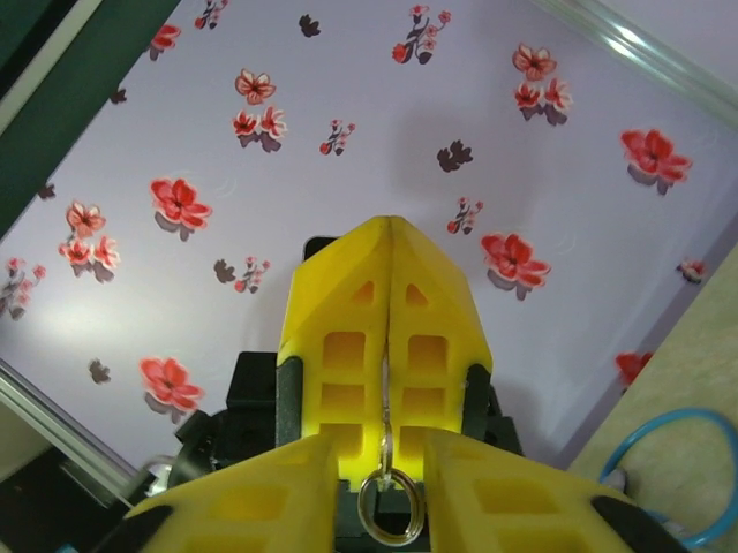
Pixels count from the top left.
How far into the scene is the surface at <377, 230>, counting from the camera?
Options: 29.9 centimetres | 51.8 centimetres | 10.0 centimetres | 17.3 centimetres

10.0 centimetres

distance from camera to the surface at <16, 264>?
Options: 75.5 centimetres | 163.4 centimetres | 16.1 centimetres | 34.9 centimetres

75.5 centimetres

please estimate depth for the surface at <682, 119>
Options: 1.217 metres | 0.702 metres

0.702 metres

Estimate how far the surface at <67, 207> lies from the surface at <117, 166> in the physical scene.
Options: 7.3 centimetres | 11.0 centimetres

11.0 centimetres

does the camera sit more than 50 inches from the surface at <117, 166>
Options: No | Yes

No

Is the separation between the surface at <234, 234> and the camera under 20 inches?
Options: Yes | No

No

